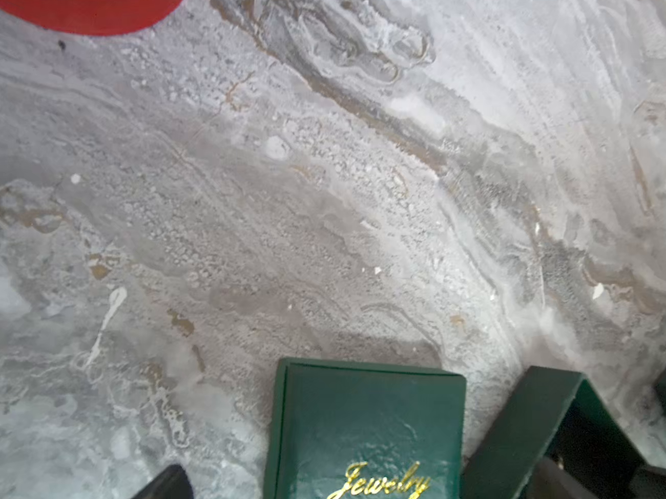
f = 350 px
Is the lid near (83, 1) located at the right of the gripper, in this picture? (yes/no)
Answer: no
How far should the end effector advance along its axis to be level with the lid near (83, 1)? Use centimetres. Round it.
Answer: 9 centimetres
